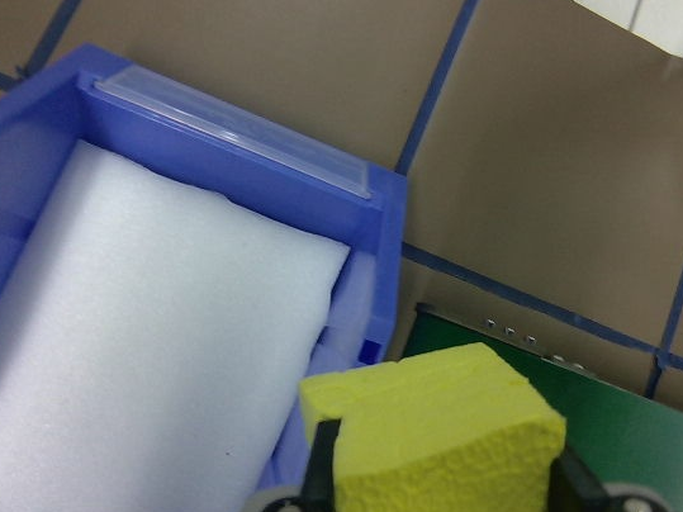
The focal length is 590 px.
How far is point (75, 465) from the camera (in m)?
0.313
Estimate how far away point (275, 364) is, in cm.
34.4
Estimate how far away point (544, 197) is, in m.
0.436
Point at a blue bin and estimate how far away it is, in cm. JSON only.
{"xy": [98, 98], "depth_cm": 30.3}
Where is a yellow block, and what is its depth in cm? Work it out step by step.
Location: (450, 442)
Endpoints: (336, 445), (563, 445)
Size in the image = 563 - 336 = 227 px
True size ~ 5.1 cm
Depth = focal length * true size / size in the image = 590 * 5.1 / 227 = 13.3 cm
